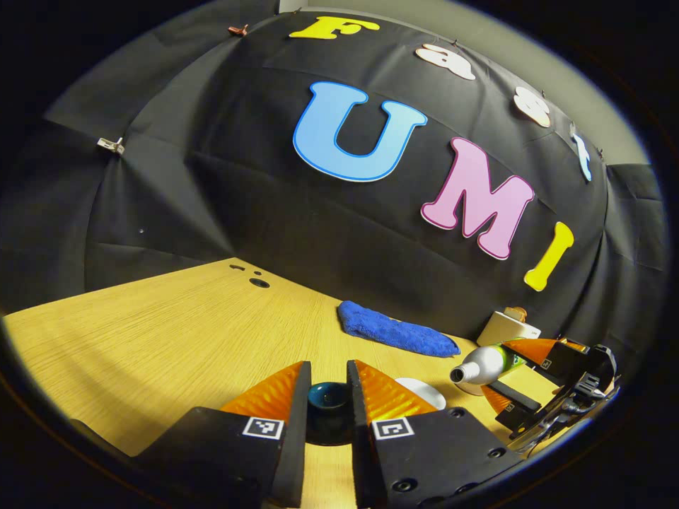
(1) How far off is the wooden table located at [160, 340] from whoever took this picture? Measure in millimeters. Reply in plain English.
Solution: Along the camera's viewing axis, the wooden table located at [160, 340] is 172 millimeters out.
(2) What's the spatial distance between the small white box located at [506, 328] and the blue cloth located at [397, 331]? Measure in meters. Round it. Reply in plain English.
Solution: Measured point to point, the small white box located at [506, 328] and the blue cloth located at [397, 331] are 0.44 meters apart.
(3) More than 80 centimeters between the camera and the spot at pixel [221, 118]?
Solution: nope
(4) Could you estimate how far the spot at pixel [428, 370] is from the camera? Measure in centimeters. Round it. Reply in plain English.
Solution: Looking through the camera, the spot at pixel [428, 370] is about 37 centimeters away.
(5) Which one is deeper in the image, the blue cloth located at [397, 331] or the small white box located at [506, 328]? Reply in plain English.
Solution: Given the small white box located at [506, 328] and the blue cloth located at [397, 331], the farther one from the lens is the small white box.
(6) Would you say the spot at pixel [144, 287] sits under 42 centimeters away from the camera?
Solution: yep
